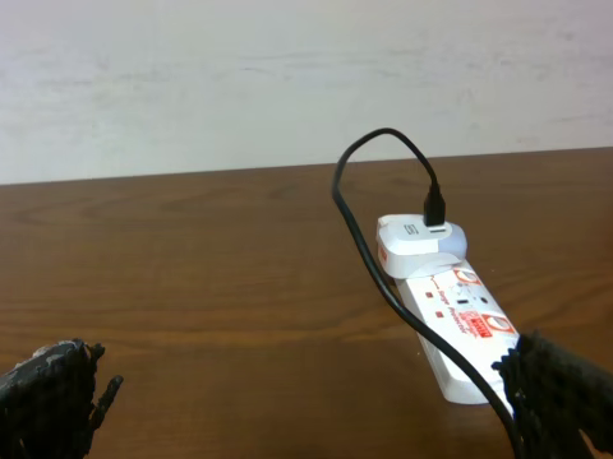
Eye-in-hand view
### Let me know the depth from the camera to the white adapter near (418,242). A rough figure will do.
Roughly 336 millimeters.

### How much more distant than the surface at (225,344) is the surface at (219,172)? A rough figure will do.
Roughly 279 millimeters.

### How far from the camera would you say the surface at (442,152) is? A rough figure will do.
Roughly 640 millimeters.

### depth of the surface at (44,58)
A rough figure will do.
Roughly 513 millimeters.

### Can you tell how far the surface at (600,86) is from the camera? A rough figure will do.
Roughly 600 millimeters.

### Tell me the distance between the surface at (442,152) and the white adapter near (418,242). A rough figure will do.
Roughly 351 millimeters.

